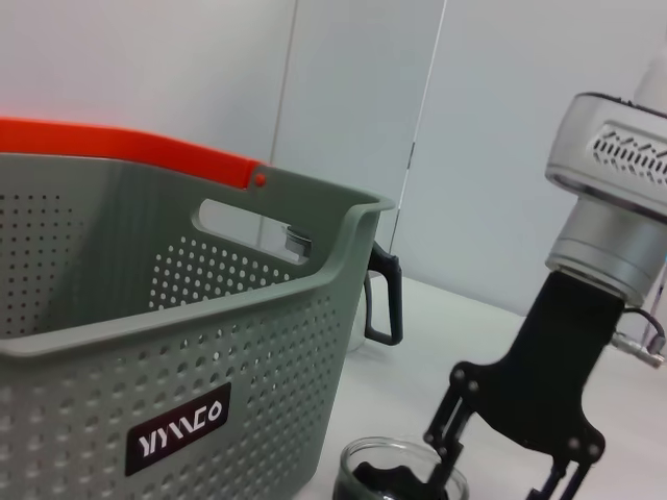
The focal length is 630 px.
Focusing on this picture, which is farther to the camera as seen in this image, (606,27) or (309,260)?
(606,27)

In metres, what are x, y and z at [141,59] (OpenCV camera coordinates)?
(-0.148, -0.155, 0.508)

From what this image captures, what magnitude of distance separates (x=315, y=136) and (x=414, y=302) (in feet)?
0.95

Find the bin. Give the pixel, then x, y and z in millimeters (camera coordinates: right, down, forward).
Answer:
(157, 355), at (-65, 39, 244)

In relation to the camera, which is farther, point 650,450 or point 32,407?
point 650,450

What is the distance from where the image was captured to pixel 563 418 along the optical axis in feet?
1.17

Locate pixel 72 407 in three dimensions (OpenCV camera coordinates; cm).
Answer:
(-8.7, 5.2, 21.8)

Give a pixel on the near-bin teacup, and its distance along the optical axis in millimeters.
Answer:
(401, 480), 389 millimeters

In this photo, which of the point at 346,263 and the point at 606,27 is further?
the point at 606,27

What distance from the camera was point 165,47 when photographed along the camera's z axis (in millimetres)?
524

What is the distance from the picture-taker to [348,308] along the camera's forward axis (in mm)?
381

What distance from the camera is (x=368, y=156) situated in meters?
0.87

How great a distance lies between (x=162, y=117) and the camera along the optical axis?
54.1cm

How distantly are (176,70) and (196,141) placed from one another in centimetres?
6.7

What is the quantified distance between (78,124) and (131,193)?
0.06m

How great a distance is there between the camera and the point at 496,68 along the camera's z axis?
923 mm

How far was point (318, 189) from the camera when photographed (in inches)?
17.12

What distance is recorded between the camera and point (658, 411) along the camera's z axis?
673mm

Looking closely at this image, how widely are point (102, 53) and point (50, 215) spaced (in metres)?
0.13
